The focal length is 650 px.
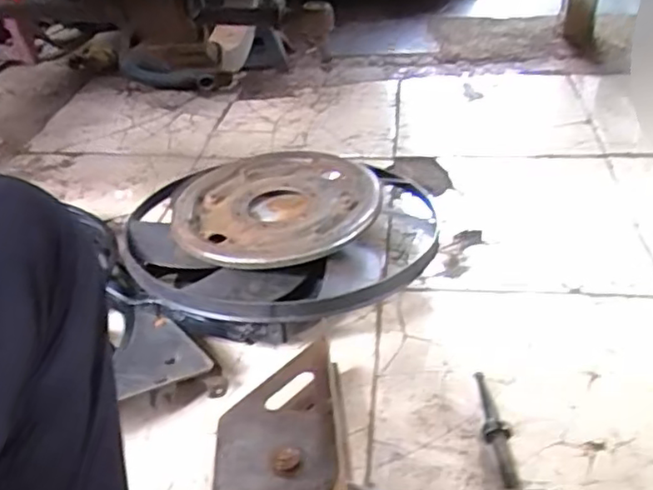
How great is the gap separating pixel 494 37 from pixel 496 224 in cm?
67.9

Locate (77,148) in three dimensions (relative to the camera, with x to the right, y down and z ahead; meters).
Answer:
(-0.524, -0.203, 1.362)

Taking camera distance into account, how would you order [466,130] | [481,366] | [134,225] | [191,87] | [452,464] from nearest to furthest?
[452,464]
[481,366]
[134,225]
[466,130]
[191,87]

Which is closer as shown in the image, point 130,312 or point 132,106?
point 130,312

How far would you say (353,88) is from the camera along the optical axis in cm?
143.1

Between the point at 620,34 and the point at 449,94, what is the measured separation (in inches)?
15.59

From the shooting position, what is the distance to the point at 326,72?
1558 mm

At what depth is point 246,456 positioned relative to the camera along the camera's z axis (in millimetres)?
656

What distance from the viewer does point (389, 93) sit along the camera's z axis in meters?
1.390

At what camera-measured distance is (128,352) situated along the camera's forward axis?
79.6cm

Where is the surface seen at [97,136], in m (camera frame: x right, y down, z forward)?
(-0.488, -0.231, 1.375)

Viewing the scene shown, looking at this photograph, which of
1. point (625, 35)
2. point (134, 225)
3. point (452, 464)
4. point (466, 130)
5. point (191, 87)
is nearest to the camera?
point (452, 464)

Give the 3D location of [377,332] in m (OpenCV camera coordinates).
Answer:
(0.070, 0.118, 0.877)

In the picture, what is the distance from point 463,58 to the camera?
145.2cm

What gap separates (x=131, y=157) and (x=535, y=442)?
95.1cm

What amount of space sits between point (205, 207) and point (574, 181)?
599 mm

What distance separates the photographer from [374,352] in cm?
84.6

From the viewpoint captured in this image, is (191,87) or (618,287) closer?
(618,287)

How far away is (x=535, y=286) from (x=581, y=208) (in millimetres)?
183

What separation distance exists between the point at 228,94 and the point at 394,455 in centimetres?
108.3

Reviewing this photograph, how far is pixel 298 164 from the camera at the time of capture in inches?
39.53

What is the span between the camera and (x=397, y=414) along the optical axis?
763 mm
